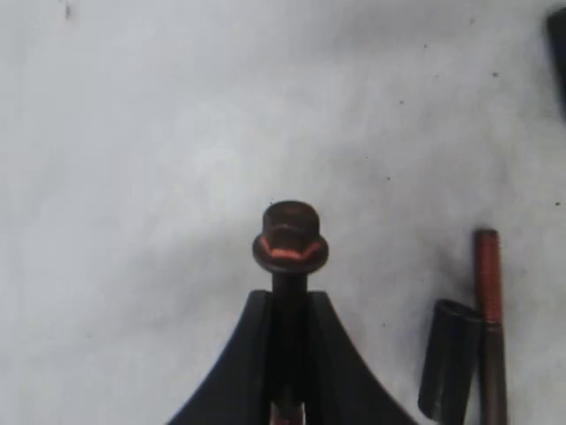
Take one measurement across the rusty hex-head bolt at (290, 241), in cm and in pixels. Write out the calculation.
True size ≈ 1.7 cm
Edge pixels: (290, 201), (290, 273)
Size in the image = 273 − 201 = 72 px
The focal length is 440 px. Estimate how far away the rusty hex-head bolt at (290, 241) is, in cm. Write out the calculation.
Distance = focal length × true size ÷ size in the image = 440 × 1.7 ÷ 72 = 10.4 cm
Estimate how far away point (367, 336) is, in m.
0.203
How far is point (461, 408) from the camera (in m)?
0.189
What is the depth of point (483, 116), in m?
0.192
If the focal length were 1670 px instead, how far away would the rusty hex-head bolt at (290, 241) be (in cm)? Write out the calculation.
Distance = focal length × true size ÷ size in the image = 1670 × 1.7 ÷ 72 = 39.4 cm
